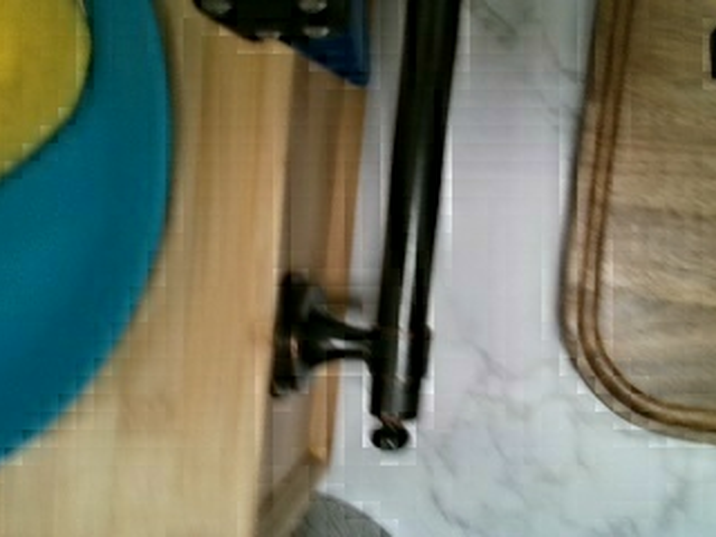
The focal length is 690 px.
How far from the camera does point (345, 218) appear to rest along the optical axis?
34.8 centimetres

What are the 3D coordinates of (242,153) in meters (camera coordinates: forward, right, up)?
(0.233, -0.038, 0.038)

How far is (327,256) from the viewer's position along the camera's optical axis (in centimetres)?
33.7

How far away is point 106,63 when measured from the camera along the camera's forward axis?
9.14 inches

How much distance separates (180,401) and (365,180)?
16.0cm

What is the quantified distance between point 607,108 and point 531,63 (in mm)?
45

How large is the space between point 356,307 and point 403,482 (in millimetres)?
95

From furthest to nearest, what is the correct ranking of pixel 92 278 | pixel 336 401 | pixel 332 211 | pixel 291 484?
pixel 336 401, pixel 332 211, pixel 291 484, pixel 92 278

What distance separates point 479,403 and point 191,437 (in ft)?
0.538

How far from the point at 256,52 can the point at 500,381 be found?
20.4cm

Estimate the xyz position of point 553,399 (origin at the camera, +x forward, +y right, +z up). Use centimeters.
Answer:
(34.4, 9.9, -6.6)

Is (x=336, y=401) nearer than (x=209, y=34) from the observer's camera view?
No

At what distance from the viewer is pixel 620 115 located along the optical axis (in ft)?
1.043

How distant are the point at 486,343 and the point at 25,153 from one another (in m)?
0.222

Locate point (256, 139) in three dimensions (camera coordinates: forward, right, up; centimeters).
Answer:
(23.2, -3.4, 4.3)

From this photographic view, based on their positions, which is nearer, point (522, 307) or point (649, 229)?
point (649, 229)

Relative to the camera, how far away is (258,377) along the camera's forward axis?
23.3 cm

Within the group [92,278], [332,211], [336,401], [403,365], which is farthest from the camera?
[336,401]

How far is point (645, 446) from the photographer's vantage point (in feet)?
1.103

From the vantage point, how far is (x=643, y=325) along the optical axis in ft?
1.048

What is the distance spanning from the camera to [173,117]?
237 mm

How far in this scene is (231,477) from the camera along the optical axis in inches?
9.32

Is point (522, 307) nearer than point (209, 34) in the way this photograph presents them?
No
